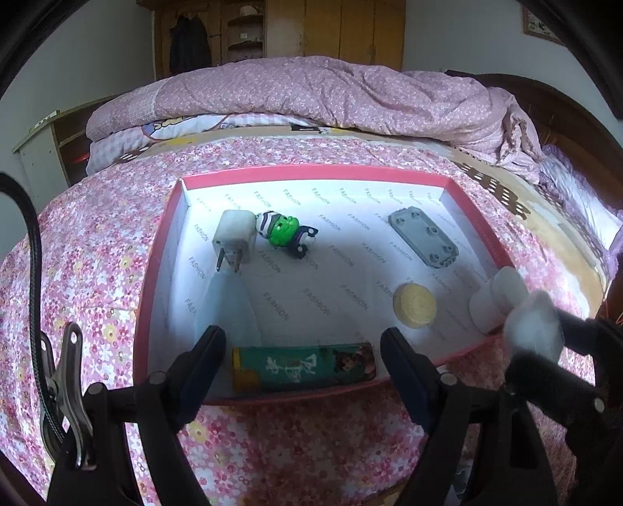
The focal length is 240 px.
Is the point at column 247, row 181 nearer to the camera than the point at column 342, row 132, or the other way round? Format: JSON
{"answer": "point at column 247, row 181"}
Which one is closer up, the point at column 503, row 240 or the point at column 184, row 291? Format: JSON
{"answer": "point at column 184, row 291"}
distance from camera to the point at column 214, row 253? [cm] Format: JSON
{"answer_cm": 17.2}
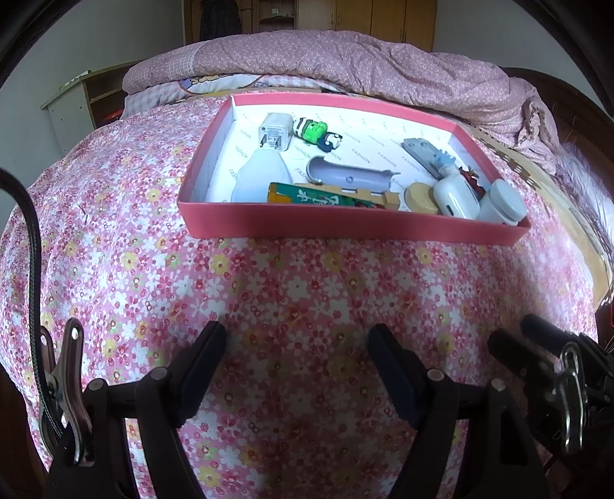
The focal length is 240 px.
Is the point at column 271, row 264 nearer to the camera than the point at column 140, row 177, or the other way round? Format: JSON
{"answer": "point at column 271, row 264"}
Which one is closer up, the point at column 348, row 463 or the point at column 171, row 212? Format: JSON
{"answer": "point at column 348, row 463"}
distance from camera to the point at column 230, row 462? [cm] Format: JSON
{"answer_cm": 7.4}
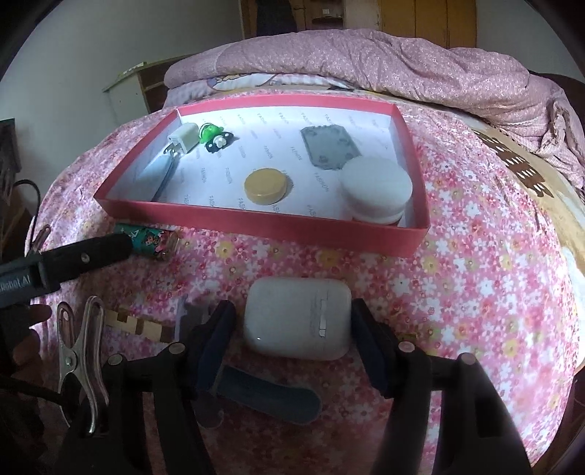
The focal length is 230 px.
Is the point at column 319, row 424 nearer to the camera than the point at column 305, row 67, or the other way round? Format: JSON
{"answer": "point at column 319, row 424"}
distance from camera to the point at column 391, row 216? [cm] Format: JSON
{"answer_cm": 10.7}
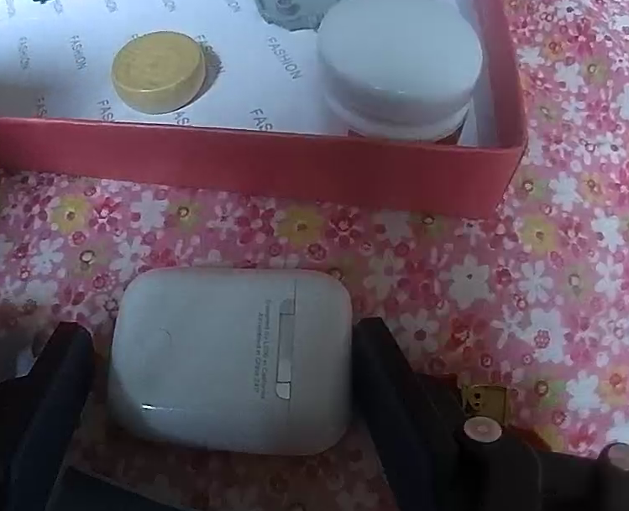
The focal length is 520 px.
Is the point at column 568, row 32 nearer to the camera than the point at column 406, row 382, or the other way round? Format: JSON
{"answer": "point at column 406, row 382"}
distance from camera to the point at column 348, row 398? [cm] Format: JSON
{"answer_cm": 10.7}
